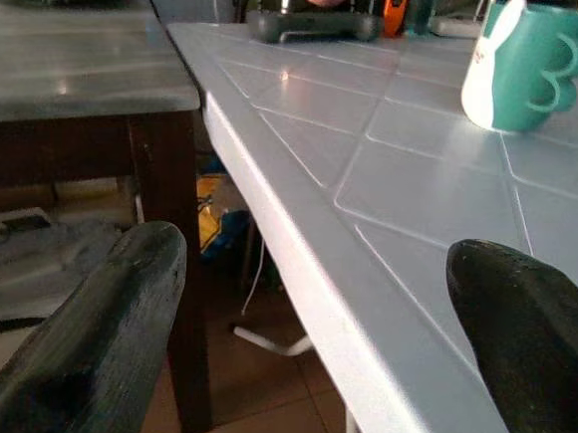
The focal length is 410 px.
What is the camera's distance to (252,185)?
10.47 inches

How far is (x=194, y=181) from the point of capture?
435 millimetres

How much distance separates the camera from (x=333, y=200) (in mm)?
232

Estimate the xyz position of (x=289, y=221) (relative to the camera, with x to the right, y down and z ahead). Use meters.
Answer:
(0.000, 0.003, 0.216)

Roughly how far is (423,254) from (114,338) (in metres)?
0.165

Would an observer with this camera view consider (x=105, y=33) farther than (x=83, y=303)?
Yes

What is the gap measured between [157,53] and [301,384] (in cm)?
73.3

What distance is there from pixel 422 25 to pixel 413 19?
0.025m

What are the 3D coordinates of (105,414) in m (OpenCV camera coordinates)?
(-0.028, 0.030, 0.061)

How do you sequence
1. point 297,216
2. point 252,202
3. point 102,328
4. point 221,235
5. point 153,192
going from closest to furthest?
point 102,328 < point 297,216 < point 252,202 < point 153,192 < point 221,235

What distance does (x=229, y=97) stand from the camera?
1.178 feet

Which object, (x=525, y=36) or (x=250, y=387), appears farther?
(x=250, y=387)

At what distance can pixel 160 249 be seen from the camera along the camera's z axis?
0.085 metres

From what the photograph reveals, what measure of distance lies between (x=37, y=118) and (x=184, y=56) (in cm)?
18.9

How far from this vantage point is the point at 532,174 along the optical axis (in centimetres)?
28.1

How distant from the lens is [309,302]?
19.4 centimetres

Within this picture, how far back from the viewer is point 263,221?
250 millimetres
